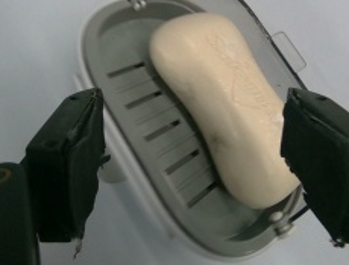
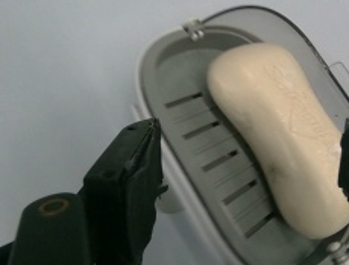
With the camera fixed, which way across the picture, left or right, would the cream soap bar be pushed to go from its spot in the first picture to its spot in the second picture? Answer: right
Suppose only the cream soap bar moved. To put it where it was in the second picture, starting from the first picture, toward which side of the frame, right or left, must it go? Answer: right
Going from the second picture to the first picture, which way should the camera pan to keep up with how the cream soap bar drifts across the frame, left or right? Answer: left
